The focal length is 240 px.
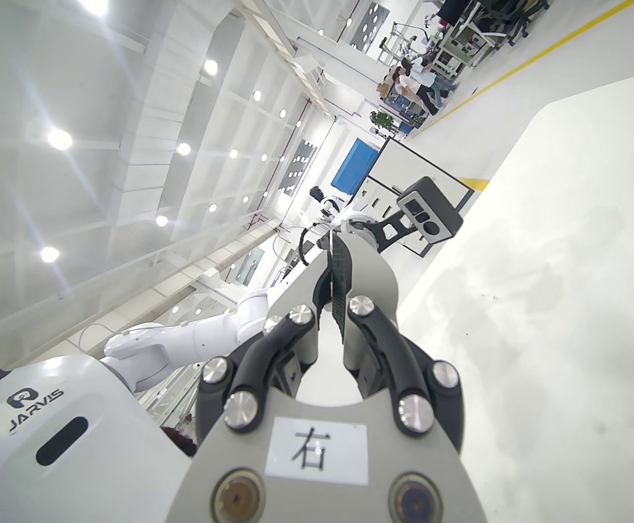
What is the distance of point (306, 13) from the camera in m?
3.779

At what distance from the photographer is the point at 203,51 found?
2.831 metres

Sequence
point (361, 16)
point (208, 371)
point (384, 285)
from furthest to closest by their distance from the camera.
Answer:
point (361, 16)
point (384, 285)
point (208, 371)

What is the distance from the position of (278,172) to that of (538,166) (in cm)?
602.1

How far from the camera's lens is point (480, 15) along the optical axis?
2.802 m

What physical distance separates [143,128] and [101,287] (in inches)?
93.03

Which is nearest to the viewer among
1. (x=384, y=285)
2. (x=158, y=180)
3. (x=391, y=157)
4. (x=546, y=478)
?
(x=384, y=285)

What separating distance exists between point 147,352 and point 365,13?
696.6 cm

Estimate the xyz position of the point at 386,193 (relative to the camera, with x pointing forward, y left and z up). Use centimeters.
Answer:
(201.4, -58.2, 50.7)

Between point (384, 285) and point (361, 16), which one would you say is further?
point (361, 16)

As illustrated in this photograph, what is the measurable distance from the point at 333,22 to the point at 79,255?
5.960 meters

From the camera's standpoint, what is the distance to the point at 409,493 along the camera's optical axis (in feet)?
0.146

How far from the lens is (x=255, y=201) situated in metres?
5.921

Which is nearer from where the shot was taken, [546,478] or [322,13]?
[546,478]

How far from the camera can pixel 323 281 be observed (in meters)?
0.107

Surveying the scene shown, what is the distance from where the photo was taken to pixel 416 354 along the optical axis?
0.256ft

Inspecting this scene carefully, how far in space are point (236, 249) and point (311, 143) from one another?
320.3 centimetres

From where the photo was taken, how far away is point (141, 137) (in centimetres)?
277.2

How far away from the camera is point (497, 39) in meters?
3.033

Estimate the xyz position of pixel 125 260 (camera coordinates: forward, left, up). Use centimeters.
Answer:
(351.8, 295.4, -11.4)

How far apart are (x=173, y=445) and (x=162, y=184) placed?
12.871 ft

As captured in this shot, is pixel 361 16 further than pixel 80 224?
Yes

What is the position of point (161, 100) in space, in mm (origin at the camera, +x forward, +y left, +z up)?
(2730, 1897, 1854)
